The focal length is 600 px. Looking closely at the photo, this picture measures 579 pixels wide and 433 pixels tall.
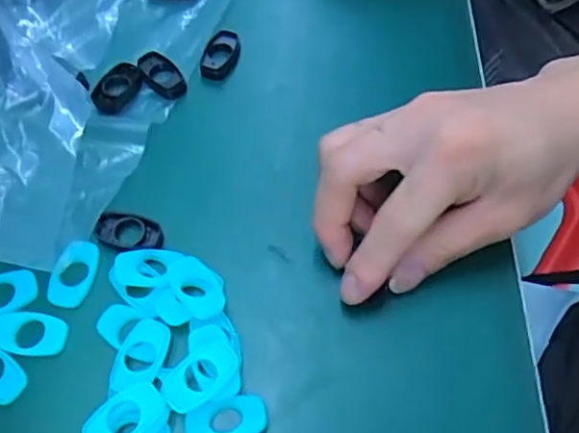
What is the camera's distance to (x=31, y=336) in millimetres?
265

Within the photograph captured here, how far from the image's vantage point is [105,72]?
0.338 m

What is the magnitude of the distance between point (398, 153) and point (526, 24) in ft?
1.148

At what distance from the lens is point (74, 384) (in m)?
0.256

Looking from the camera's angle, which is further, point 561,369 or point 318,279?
point 561,369

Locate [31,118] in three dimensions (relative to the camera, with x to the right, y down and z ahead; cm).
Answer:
(-11.3, -4.3, 26.0)

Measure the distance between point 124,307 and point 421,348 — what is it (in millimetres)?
136

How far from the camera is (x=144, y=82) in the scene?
0.336 meters

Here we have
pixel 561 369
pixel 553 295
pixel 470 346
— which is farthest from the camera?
pixel 553 295

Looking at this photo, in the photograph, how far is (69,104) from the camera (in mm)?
270

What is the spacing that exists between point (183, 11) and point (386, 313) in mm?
222

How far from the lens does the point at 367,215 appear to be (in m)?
0.281

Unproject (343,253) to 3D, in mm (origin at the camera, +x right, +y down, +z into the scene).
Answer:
(24, 17, 268)

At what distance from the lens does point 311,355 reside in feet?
0.868

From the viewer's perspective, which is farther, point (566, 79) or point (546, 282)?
point (546, 282)

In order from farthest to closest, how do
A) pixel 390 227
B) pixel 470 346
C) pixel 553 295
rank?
pixel 553 295 > pixel 470 346 > pixel 390 227

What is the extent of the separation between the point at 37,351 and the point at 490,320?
202 millimetres

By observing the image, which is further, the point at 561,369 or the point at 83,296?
the point at 561,369

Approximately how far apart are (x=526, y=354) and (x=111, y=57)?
0.271 metres

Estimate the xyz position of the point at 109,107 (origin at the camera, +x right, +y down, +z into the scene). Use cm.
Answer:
(-9.8, -5.9, 32.4)

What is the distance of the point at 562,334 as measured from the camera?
1.324 feet

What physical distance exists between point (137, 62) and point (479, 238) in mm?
210

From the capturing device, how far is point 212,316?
0.260 meters
